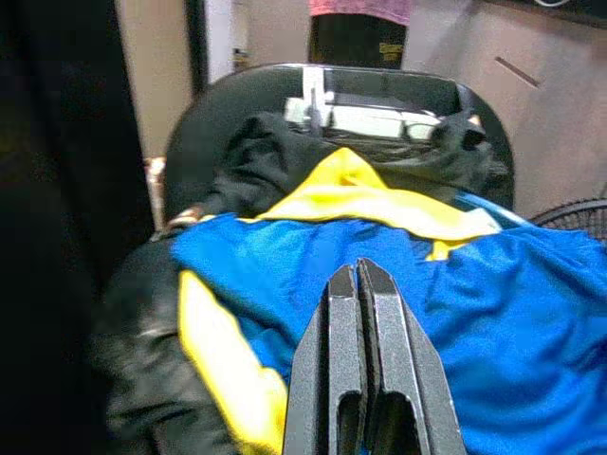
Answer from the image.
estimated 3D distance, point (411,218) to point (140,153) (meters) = 0.239
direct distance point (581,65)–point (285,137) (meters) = 0.906
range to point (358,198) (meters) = 0.308
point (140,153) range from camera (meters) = 0.337
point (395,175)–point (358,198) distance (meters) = 0.049
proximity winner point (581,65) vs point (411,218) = point (411,218)
